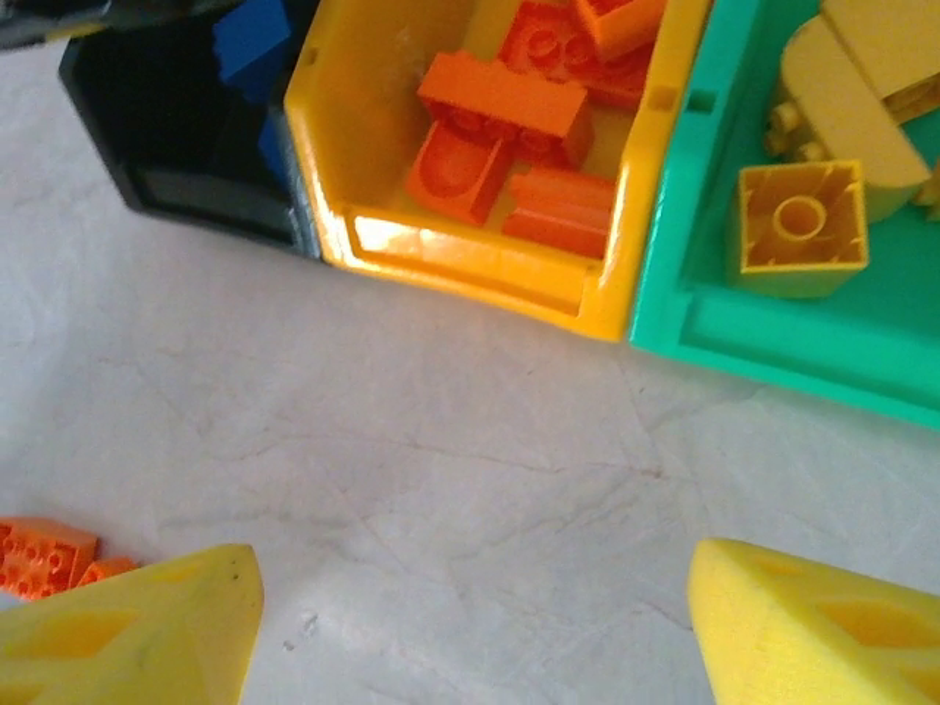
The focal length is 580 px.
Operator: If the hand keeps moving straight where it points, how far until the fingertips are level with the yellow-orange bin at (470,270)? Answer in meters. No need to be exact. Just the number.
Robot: 0.13
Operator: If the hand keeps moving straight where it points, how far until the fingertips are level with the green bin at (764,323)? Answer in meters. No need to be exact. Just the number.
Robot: 0.08
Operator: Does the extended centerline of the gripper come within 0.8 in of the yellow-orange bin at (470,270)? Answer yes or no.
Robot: yes
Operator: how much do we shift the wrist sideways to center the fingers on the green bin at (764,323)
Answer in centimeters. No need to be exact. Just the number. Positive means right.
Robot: 8
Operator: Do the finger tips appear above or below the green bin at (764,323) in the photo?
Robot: below
